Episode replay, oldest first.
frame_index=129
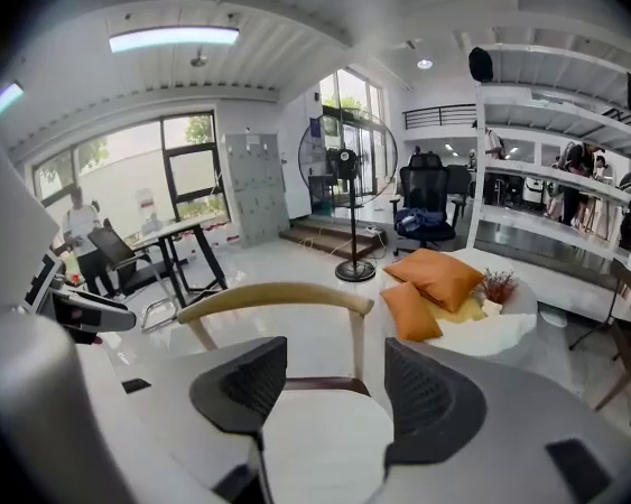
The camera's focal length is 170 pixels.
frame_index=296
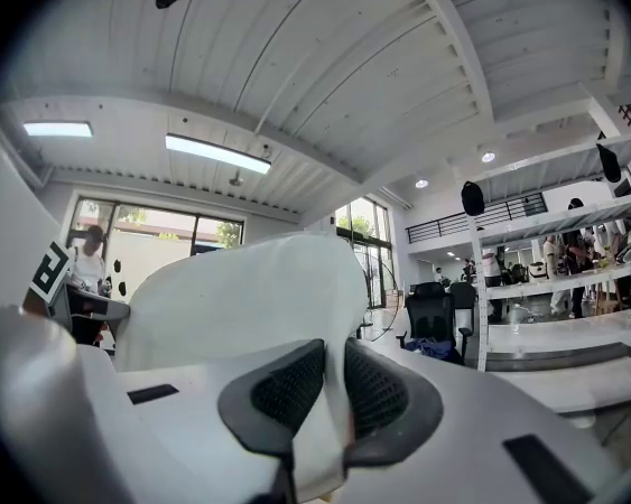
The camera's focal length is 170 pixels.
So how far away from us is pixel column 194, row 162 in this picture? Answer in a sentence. The picture puts pixel column 194, row 162 at a depth of 2.22 m.
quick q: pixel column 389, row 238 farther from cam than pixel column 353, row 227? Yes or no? yes
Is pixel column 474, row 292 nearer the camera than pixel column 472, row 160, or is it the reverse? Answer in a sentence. Comparing pixel column 474, row 292 with pixel column 472, row 160, the nearer to the camera is pixel column 474, row 292.
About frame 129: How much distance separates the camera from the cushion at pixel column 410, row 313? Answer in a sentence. In camera coordinates, the cushion at pixel column 410, row 313 has a depth of 0.69 m.
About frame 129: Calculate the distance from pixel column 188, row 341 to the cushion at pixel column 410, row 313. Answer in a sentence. The Euclidean distance from pixel column 188, row 341 to the cushion at pixel column 410, row 313 measures 1.55 m.
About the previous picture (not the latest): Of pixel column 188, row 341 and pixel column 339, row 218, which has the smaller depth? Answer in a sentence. Between pixel column 188, row 341 and pixel column 339, row 218, the one closer to the camera is pixel column 188, row 341.
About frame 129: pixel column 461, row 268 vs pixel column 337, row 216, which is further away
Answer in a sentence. Measured from the camera, the farther of pixel column 461, row 268 and pixel column 337, row 216 is pixel column 337, row 216.
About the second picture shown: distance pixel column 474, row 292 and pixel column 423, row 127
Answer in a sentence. Measured point to point, pixel column 474, row 292 and pixel column 423, row 127 are 2.47 m apart.
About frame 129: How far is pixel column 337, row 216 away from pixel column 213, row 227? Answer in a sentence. A string stretched from pixel column 337, row 216 to pixel column 213, row 227 would measure 2.24 m.
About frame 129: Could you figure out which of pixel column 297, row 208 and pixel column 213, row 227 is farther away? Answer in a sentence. In terms of distance to the camera, between pixel column 297, row 208 and pixel column 213, row 227 the larger belongs to pixel column 297, row 208.
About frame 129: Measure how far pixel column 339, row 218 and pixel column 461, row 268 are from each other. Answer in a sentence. Measured in 3D, the distance from pixel column 339, row 218 to pixel column 461, row 268 is 2.40 m.
